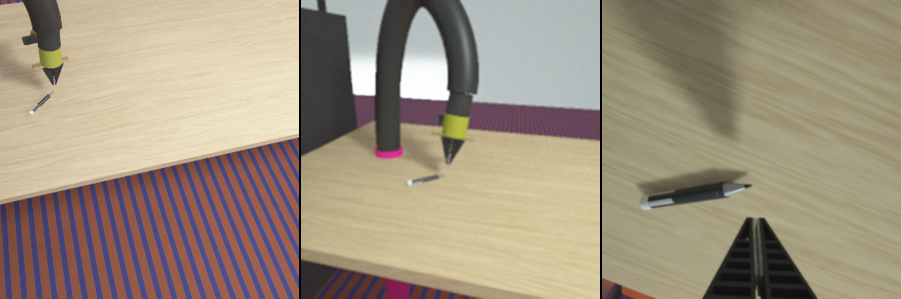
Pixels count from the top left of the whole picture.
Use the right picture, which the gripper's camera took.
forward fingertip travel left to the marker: 0.038 metres
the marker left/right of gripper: Left
